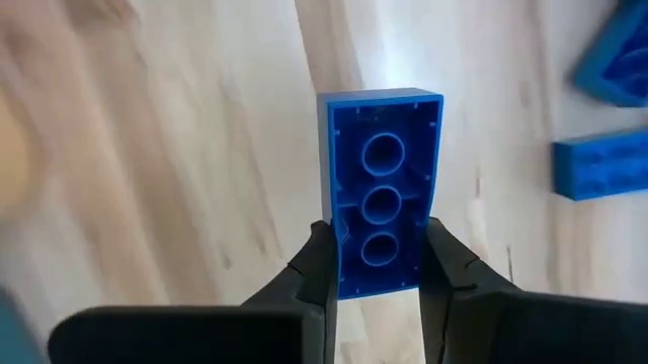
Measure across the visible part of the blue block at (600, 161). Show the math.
Actual size: about 3.4 cm
Opposite edges: (597, 135), (606, 195)
Size in the image = sqrt((606 - 597)^2 + (195 - 135)^2) = 61 px
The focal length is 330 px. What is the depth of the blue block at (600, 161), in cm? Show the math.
Depth = focal length * actual size / size in the image = 330 * 3.4 / 61 = 18.4 cm
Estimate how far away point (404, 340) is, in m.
0.222
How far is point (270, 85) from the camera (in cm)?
18.9
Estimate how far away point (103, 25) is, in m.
0.186
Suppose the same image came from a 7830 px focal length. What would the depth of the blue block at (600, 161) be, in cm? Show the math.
Depth = focal length * actual size / size in the image = 7830 * 3.4 / 61 = 436.4 cm
